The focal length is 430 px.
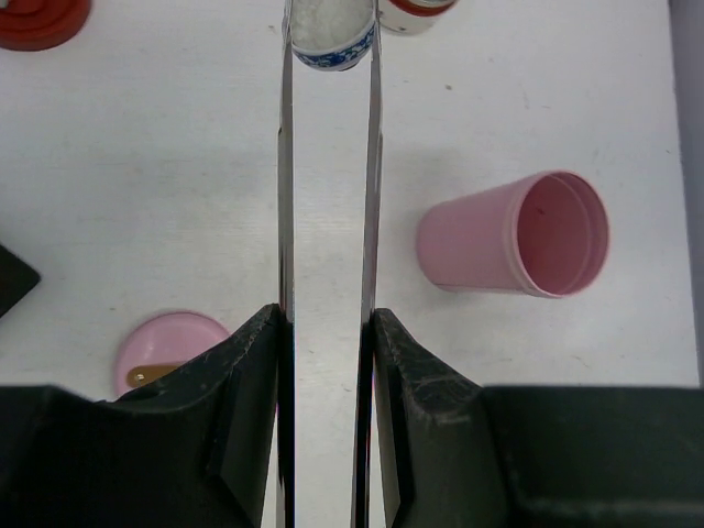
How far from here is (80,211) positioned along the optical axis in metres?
0.37

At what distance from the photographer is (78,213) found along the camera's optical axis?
0.37 metres

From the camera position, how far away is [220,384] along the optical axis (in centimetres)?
8.1

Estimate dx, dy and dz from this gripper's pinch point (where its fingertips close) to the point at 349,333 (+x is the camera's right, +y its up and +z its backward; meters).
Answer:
(0.011, -0.052, -0.304)

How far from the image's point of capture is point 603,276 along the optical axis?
1.878ft

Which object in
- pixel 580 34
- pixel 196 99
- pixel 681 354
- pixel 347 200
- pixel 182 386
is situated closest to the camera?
pixel 182 386

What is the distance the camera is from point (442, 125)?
49.5 cm

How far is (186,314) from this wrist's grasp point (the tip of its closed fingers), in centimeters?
27.7

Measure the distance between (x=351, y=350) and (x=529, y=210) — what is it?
229 mm

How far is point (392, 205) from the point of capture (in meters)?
0.47

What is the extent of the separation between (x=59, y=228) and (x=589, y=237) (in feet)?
1.52

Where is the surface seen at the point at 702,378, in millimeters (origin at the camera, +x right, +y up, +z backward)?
(533, -165, -635)

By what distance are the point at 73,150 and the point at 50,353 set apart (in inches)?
6.95

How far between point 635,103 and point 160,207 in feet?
2.09

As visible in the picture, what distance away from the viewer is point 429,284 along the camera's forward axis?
48.5 cm

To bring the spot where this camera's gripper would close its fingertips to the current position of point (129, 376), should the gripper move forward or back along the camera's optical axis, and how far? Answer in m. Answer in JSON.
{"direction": "forward", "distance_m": 0.211}

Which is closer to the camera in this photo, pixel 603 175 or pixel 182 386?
pixel 182 386

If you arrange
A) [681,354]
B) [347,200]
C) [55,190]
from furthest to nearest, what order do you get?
[681,354]
[347,200]
[55,190]

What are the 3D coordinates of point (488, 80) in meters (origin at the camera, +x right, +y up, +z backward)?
(0.175, 0.226, -0.517)

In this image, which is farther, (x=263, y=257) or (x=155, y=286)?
(x=263, y=257)

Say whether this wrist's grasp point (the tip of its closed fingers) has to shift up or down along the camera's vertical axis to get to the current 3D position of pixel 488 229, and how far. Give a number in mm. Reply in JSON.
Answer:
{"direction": "up", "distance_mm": 49}

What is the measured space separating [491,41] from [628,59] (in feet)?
0.76

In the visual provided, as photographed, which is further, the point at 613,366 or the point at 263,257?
the point at 613,366

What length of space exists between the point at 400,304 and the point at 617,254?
33.3cm

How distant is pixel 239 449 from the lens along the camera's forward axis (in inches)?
3.55

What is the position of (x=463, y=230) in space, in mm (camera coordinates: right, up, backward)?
(111, 35, -400)

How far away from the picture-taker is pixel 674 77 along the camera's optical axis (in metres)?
0.63
